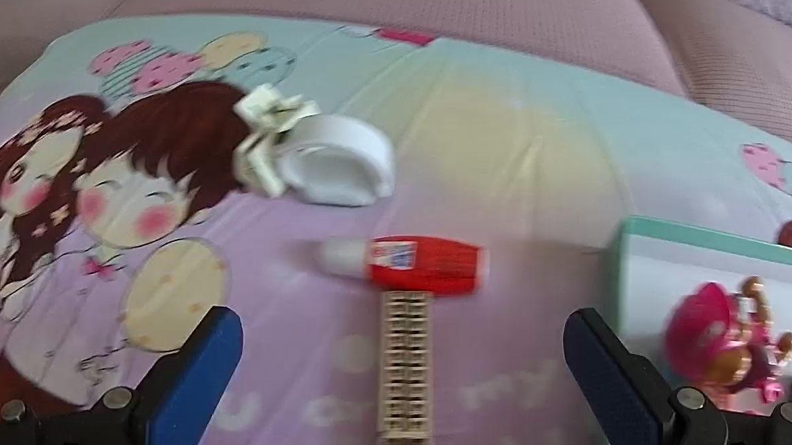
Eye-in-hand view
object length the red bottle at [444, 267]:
0.077 metres
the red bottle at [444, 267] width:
0.025 metres
